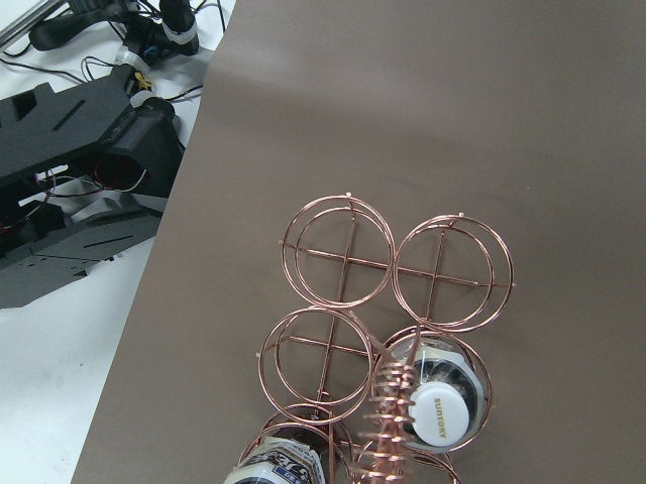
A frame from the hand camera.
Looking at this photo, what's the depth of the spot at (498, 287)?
45.3 centimetres
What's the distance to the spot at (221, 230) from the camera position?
48.3 centimetres
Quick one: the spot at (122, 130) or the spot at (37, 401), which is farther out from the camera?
The spot at (37, 401)
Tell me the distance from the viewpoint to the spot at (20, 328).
59.7 centimetres
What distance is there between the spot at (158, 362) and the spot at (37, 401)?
23.2 centimetres
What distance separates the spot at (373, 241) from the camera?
46.7 centimetres
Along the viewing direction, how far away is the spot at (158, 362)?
47.8 centimetres
